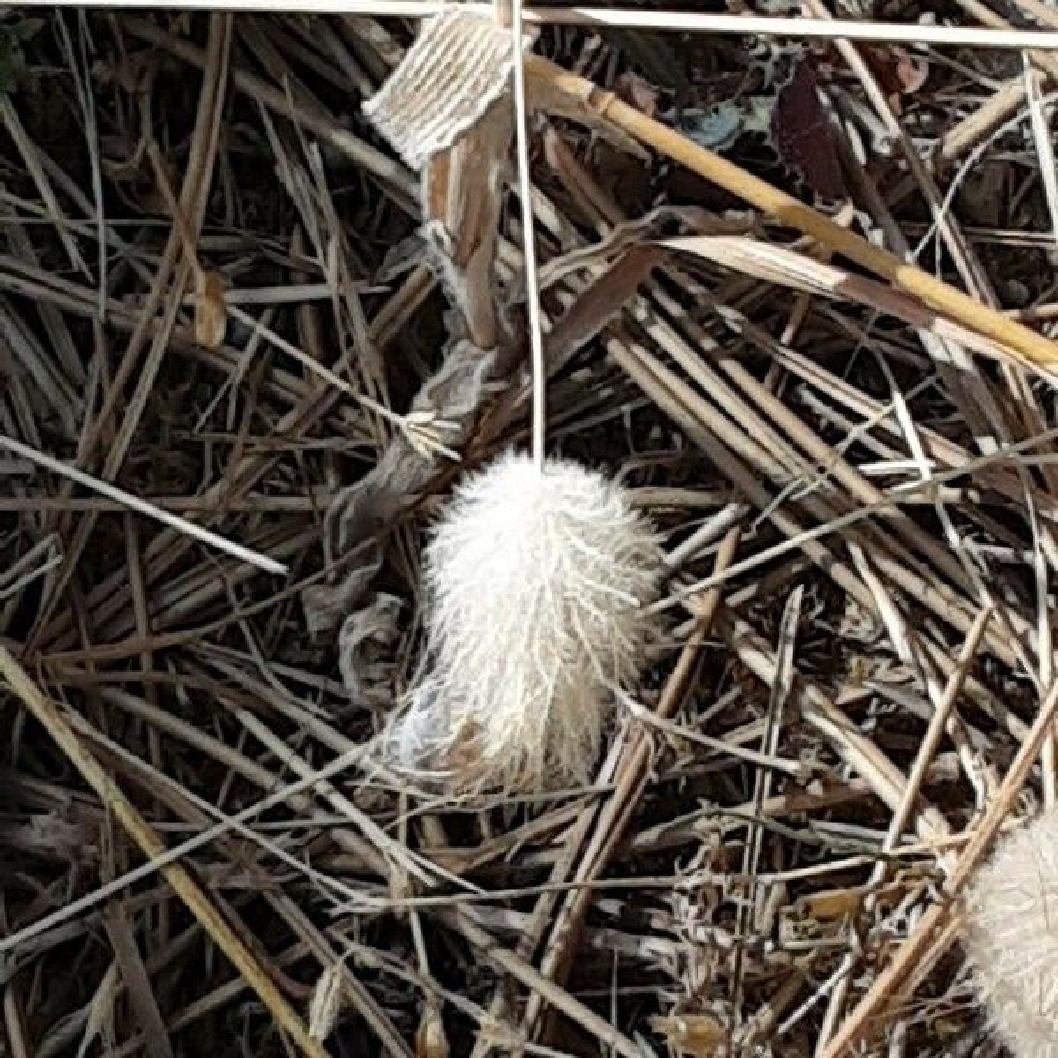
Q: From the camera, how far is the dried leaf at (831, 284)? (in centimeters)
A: 24.9
